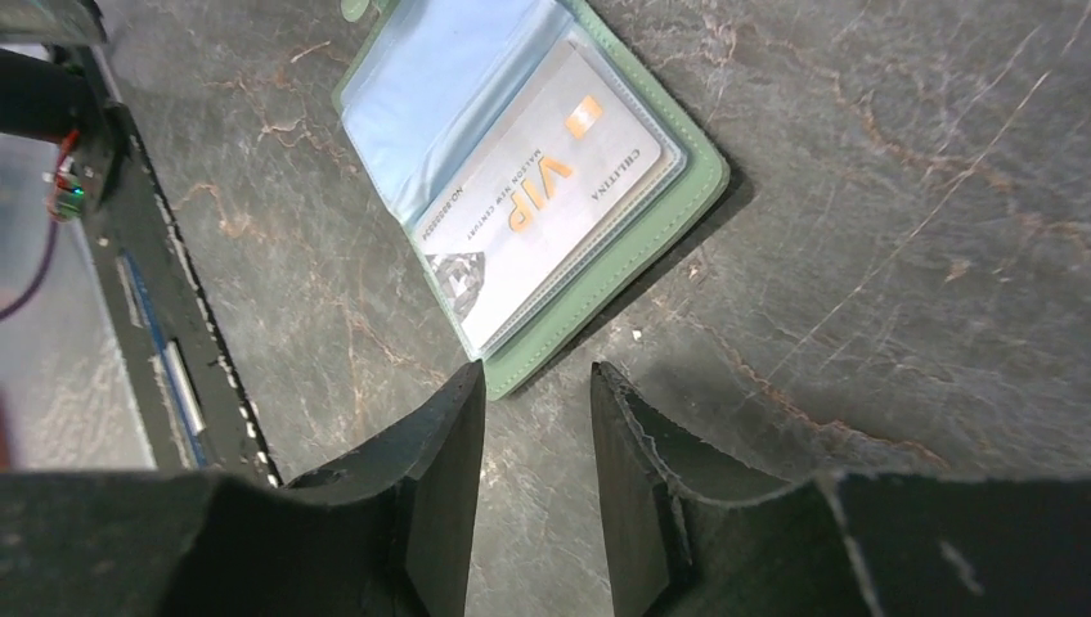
Give the true size of the silvery-white credit card located at <566, 153> along its longest axis. [cm] Number only.
Answer: 8.5
Determine the distance from the silvery-white credit card located at <566, 153> to the green wallet located at <652, 232>. [cm] Number only.
Answer: 3.6
